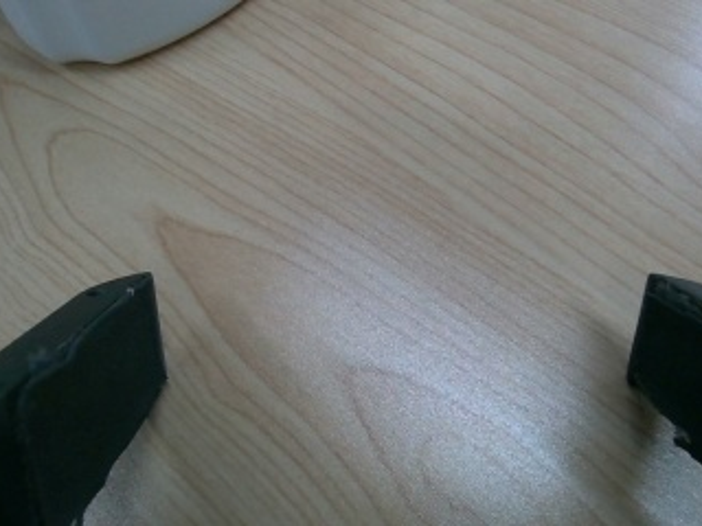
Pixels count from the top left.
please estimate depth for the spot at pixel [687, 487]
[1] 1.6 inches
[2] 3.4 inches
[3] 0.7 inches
2
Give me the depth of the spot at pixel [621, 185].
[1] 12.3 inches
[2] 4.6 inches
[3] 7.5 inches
2
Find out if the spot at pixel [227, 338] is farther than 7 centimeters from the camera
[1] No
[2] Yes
2
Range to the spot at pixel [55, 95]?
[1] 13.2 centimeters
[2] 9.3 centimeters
1
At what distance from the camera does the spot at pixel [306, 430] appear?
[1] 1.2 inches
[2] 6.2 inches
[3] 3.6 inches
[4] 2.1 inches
3
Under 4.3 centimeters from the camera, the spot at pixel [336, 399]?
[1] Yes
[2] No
2
